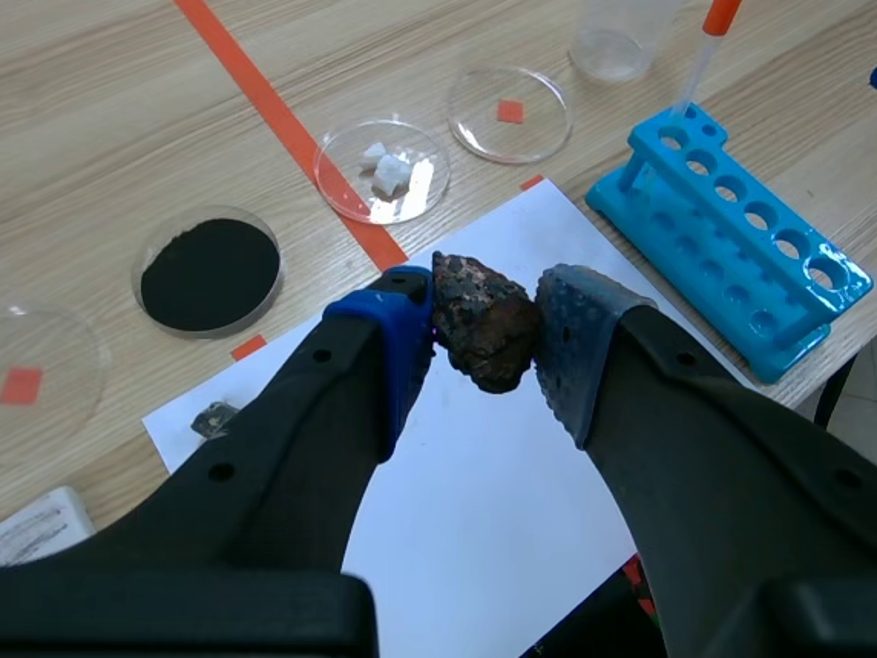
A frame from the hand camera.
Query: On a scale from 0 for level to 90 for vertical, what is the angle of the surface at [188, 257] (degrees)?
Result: roughly 2 deg
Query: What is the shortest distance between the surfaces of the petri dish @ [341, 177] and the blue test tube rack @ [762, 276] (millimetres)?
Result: roughly 94 mm
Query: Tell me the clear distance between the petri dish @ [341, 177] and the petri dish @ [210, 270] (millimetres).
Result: roughly 46 mm
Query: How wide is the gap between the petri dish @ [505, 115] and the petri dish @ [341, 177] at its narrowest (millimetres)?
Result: roughly 17 mm
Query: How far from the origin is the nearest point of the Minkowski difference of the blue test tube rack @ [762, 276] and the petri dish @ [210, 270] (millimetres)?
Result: roughly 203 mm
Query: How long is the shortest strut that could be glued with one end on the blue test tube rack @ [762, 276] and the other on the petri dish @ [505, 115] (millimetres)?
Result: roughly 44 mm
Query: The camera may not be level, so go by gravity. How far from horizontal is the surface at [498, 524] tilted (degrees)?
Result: roughly 0 deg
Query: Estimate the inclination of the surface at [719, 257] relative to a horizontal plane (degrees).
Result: roughly 7 deg
